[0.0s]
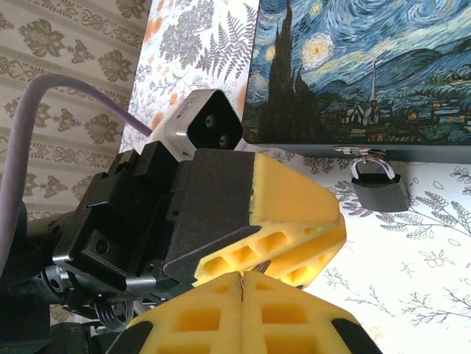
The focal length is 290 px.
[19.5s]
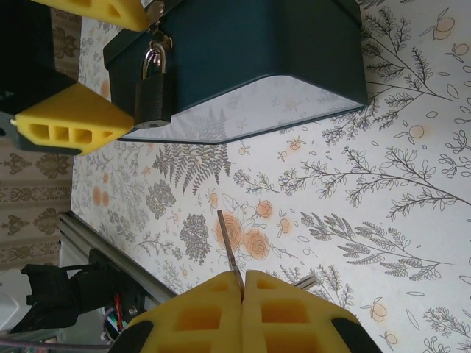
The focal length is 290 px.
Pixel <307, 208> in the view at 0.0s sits 10.7 cm from the camera.
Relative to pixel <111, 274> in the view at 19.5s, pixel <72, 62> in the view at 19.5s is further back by 19.3 cm.
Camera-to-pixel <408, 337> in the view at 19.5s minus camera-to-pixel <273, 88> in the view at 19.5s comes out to 5.2 cm.
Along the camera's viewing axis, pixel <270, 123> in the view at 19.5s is 24.8 cm out.
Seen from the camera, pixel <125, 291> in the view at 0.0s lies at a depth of 12.3 cm.
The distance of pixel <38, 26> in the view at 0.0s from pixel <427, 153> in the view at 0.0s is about 66.3 cm.
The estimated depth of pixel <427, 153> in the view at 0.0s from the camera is 16.2 cm.
